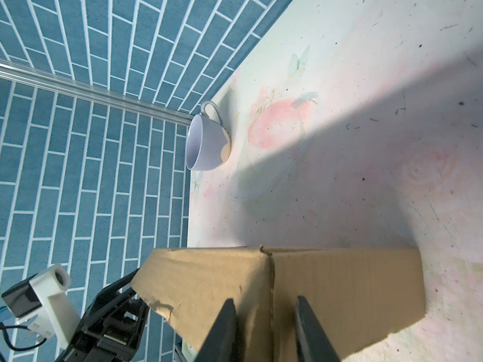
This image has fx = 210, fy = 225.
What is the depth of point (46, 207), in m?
0.571
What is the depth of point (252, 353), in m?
0.077
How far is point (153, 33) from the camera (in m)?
0.469
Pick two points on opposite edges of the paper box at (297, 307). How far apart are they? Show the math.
Real span ≈ 23.4 cm
Edge pixels: (150, 307), (425, 307)
Span in the image = 425 − 150 = 275 px
